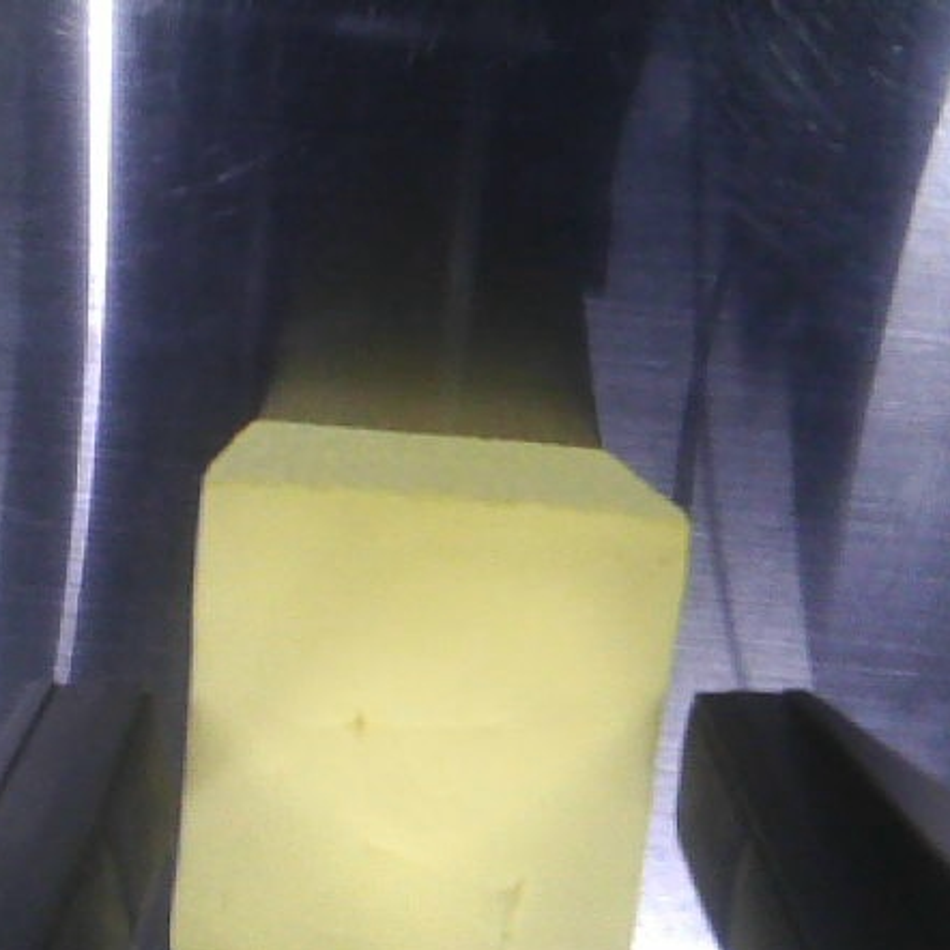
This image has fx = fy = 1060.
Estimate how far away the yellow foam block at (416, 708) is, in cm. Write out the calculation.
Actual size ≈ 5.4 cm
Edges: (193, 691), (656, 728)
Apparent size = √((656 - 193)² + (728 - 691)²) = 464 px
Distance from the camera = focal length × actual size / apparent size = 1060 × 5.4 / 464 = 12.3 cm
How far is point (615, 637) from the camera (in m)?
0.123
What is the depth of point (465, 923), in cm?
12.8
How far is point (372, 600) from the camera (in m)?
0.123
